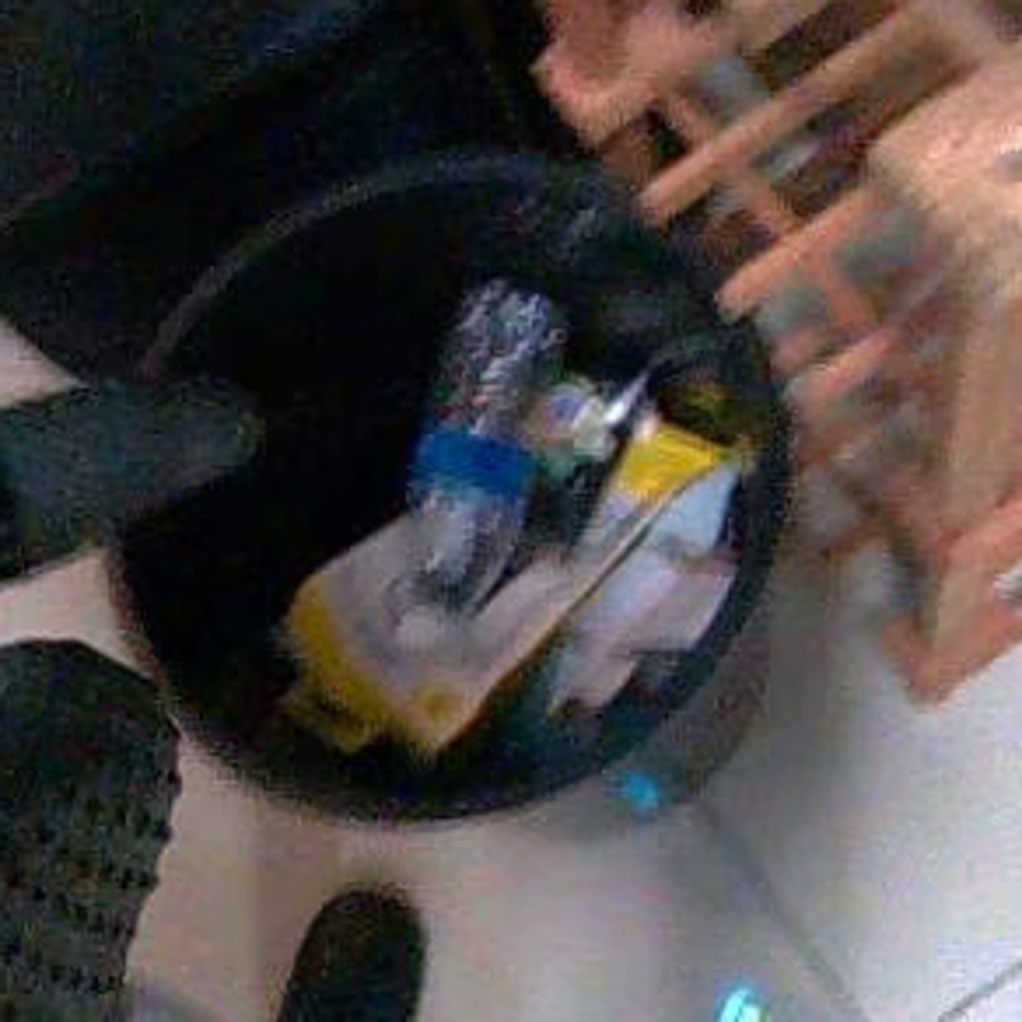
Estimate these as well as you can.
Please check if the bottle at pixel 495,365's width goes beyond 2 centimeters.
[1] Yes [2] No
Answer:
1
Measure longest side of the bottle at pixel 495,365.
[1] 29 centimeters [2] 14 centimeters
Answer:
2
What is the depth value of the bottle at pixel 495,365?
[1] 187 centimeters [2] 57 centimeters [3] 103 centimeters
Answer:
2
